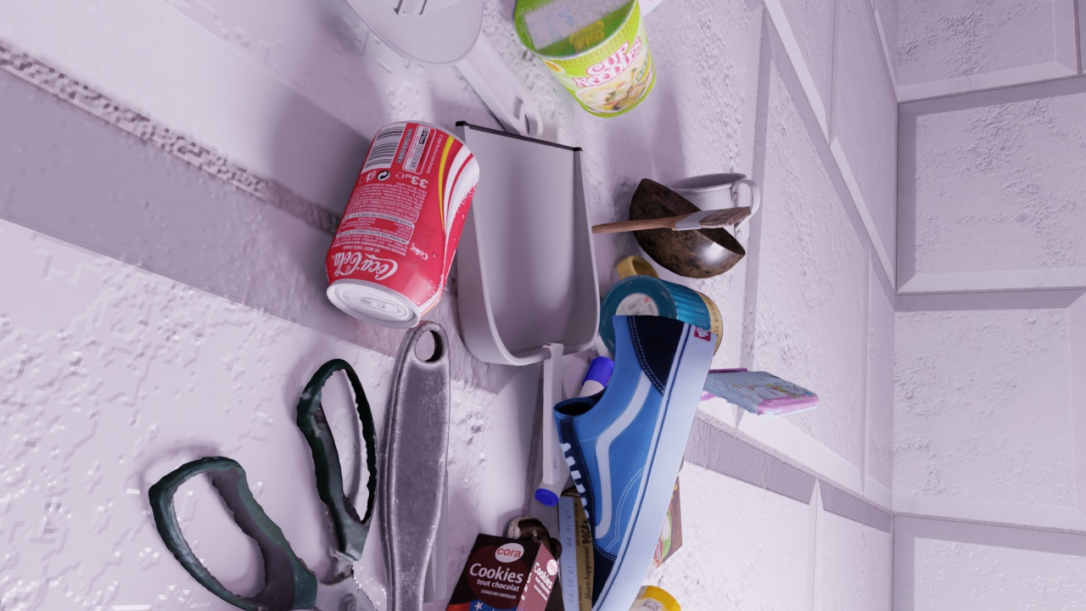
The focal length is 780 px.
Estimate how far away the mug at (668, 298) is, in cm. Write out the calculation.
Opposite edges: (599, 312), (720, 312)
Actual size across the view ~ 11.3 cm
Size in pixels = 720 - 599 = 121 px
Depth = focal length * actual size / size in pixels = 780 * 11.3 / 121 = 72.8 cm
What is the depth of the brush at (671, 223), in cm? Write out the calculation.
Opposite edges: (591, 230), (750, 214)
Actual size across the view ~ 13.2 cm
Size in pixels = sqrt((750 - 591)**2 + (230 - 214)**2) = 160 px
Depth = focal length * actual size / size in pixels = 780 * 13.2 / 160 = 64.3 cm
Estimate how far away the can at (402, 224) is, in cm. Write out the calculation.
Opposite edges: (435, 125), (369, 322)
Actual size across the view ~ 11.5 cm
Size in pixels = sqrt((435 - 369)**2 + (322 - 125)**2) = 208 px
Depth = focal length * actual size / size in pixels = 780 * 11.5 / 208 = 43.1 cm
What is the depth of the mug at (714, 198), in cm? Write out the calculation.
Opposite edges: (668, 184), (745, 243)
Actual size across the view ~ 10.3 cm
Size in pixels = sqrt((745 - 668)**2 + (243 - 184)**2) = 97 px
Depth = focal length * actual size / size in pixels = 780 * 10.3 / 97 = 82.8 cm
